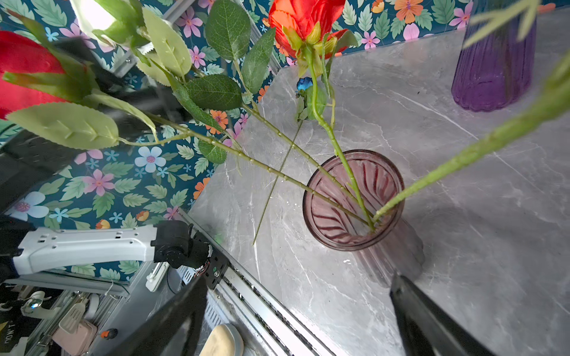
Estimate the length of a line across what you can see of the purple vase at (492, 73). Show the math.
Actual size ≈ 13.0 cm
Endpoints: (487, 111), (499, 28)
Size in the image = √((499 - 487)² + (111 - 28)²) = 84 px
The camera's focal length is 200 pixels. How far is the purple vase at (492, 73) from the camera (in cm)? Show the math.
Distance = focal length · actual size / size in the image = 200 · 13.0 / 84 = 31.0 cm
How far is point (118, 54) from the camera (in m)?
0.594
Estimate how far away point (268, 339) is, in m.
0.368
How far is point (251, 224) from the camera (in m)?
0.540
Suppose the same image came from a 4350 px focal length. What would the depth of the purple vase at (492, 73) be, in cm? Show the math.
Distance = focal length · actual size / size in the image = 4350 · 13.0 / 84 = 673.2 cm
